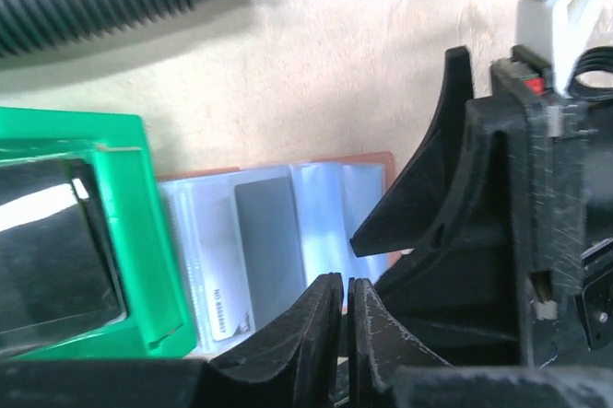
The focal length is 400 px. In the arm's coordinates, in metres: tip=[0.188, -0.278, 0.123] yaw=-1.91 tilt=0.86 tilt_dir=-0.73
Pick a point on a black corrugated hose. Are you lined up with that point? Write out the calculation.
Black corrugated hose: pixel (21, 24)
Spot straight below the gripper: (287, 250)
Offset right in the image ≈ -0.112 m
Offset up in the image ≈ 0.101 m
Image right, in the arm's axes = (cos(yaw), sin(yaw)) = (cos(-1.91), sin(-1.91)) = (-0.333, -0.943)
Image up, in the arm's axes = (-sin(yaw), cos(yaw)) = (0.943, -0.333)
Move = offset right * image right + offset up * image up = -0.112 * (-0.333, -0.943) + 0.101 * (0.943, -0.333) = (0.133, 0.072) m
New position = tip + move = (0.188, -0.278) + (0.133, 0.072) = (0.321, -0.206) m
Distance to move = sqrt(0.133^2 + 0.072^2) = 0.151 m
Lined up (within 0.02 m)? 0.151 >= 0.02, so no
